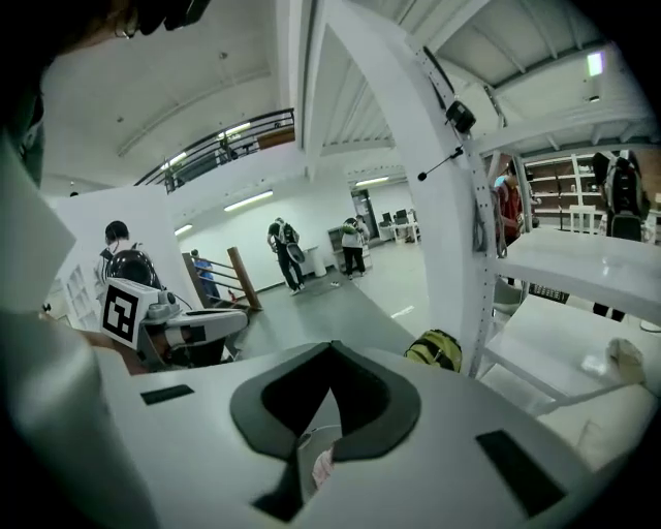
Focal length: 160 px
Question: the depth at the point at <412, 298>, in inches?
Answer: I'd estimate 80.3 in.

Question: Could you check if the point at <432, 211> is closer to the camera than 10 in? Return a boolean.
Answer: False

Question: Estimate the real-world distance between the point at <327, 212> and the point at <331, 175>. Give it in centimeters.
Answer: roughly 103.5 cm

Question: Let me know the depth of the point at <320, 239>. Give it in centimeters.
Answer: 398.0 cm from the camera.

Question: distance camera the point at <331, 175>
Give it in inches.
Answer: Depth: 150.1 in.

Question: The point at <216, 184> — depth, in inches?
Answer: 91.2 in, roughly.

